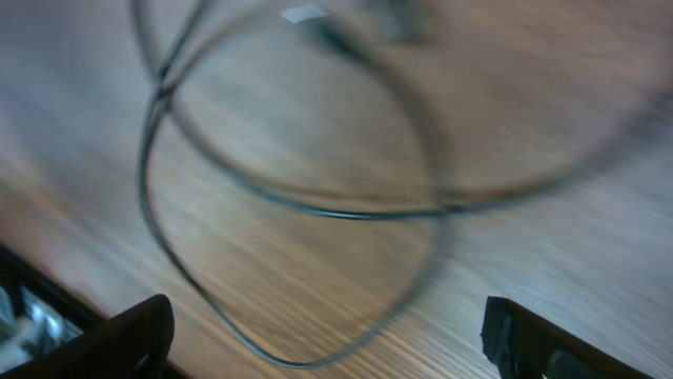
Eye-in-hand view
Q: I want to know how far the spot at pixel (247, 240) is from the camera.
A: 19.5 cm
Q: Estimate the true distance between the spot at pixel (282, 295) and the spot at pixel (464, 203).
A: 12.2 cm
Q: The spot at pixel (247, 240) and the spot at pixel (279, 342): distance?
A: 8.2 cm
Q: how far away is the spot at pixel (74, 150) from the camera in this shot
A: 21.8 cm
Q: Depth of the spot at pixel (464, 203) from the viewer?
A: 13.8 cm
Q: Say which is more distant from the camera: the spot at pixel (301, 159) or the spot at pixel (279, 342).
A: the spot at pixel (279, 342)
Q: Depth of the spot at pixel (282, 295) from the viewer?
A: 20.5 cm
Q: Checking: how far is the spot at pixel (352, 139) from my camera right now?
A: 14.3 cm
